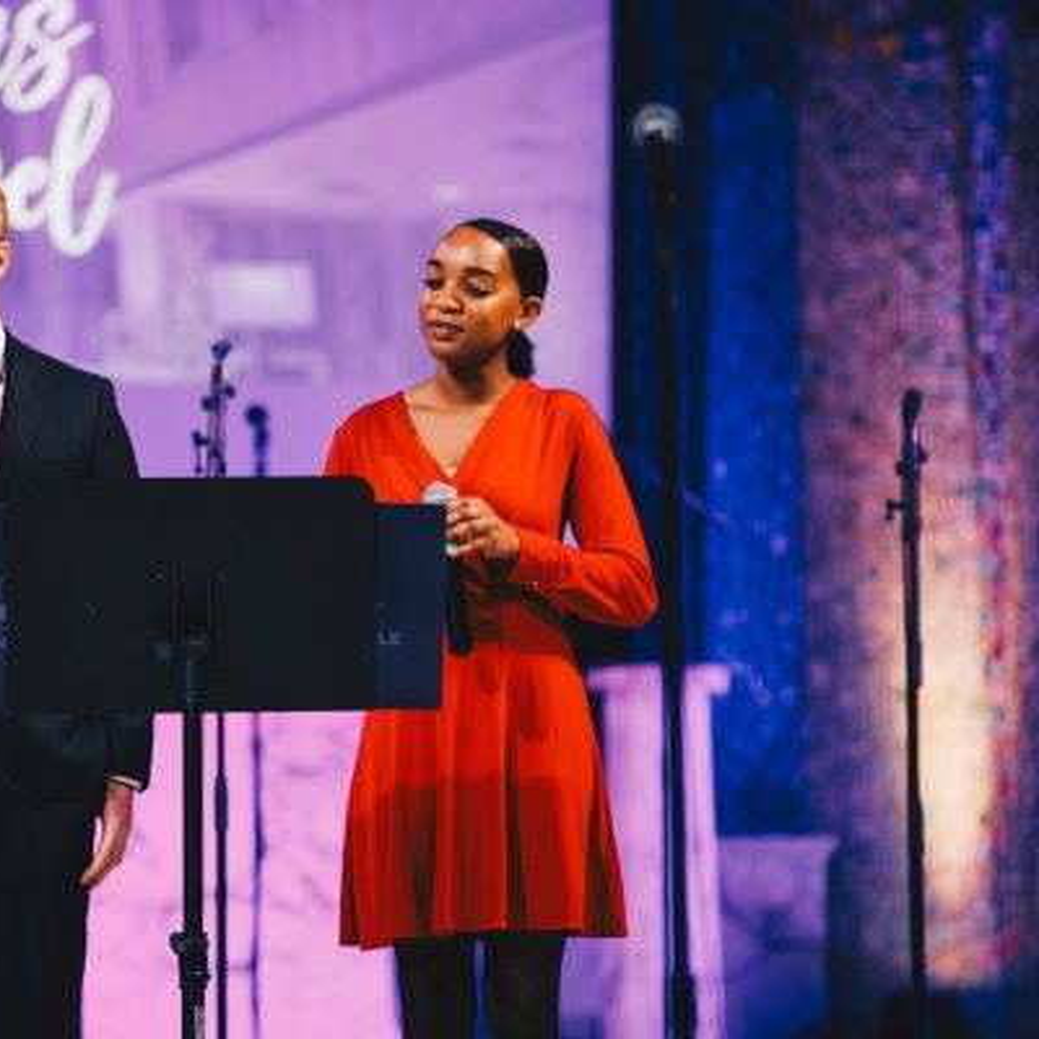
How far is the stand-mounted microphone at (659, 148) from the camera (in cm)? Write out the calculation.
Edges: (670, 105), (657, 197)
True span parallel to the image plane ≈ 12.1 cm
Span in the image = √((670 − 657)² + (197 − 105)²) = 93 px
Focal length ≈ 3720 px
Depth = focal length × true span ÷ span in the image = 3720 × 12.1 ÷ 93 = 484.0 cm
